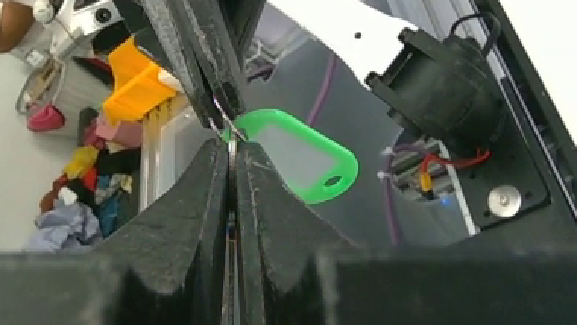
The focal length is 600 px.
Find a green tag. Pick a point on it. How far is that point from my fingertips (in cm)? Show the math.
Where the fingertips would meet: at (231, 152), depth ≈ 14.9 cm
Green tag: at (318, 169), depth ≈ 17.1 cm
Ahead = object depth - fingertip depth = 17.1 - 14.9 = 2.2 cm
Right of the fingertips ≈ 2.4 cm
Down from the fingertips ≈ 0.8 cm
Straight-line distance = sqrt(ahead^2 + right^2 + down^2) = sqrt(2.2^2 + 2.4^2 + 0.8^2) = 3.4 cm
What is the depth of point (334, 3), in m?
0.530
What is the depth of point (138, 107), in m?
1.040
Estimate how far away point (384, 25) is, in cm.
51.3
